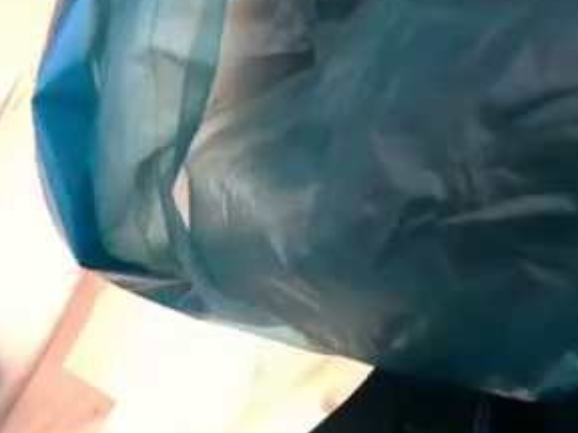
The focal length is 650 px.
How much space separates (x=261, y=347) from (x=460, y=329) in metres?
0.266

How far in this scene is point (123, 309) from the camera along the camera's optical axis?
348 millimetres

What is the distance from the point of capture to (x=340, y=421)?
0.064 metres

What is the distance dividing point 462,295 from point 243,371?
0.273 metres

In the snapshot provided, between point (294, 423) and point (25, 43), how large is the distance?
0.240 metres

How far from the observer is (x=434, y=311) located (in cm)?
7.2

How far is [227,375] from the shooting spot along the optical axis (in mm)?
333

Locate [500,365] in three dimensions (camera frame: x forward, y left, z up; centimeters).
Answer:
(7.2, -2.4, -1.7)

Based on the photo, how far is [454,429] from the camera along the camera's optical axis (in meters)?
0.061

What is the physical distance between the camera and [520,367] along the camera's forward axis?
7.3 centimetres

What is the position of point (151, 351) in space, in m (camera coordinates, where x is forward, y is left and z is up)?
(0.343, 0.066, -0.067)

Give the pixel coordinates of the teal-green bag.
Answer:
(536,105)

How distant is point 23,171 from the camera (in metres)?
0.365

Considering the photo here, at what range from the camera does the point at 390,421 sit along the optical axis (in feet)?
0.206

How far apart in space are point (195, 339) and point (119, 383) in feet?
0.145
